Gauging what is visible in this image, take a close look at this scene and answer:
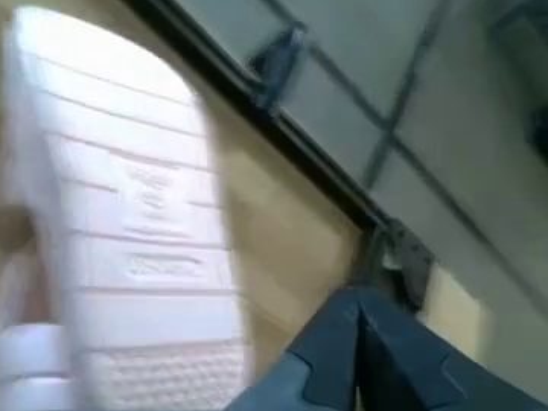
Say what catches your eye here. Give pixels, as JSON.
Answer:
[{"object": "pink slide", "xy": [122, 253]}]

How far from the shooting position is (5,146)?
0.914 ft

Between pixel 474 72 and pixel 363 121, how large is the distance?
1.175m

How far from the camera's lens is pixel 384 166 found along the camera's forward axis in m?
1.934

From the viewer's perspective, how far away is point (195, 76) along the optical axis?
0.375 meters

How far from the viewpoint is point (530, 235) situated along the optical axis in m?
2.523

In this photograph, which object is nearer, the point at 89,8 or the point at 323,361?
the point at 323,361

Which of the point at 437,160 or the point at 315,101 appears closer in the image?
the point at 315,101

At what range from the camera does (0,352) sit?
226 mm

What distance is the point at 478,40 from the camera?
2.908 meters

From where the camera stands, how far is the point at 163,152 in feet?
0.895

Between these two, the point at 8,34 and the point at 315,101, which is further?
the point at 315,101

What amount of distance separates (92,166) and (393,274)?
0.268m

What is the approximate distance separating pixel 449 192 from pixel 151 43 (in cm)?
200.9

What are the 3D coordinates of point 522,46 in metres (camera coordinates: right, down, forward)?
(1.554, -0.992, 2.977)

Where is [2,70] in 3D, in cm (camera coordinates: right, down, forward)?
(-15.2, -7.5, 29.1)

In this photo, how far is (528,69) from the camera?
3002mm

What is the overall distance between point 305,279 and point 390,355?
1.012 feet
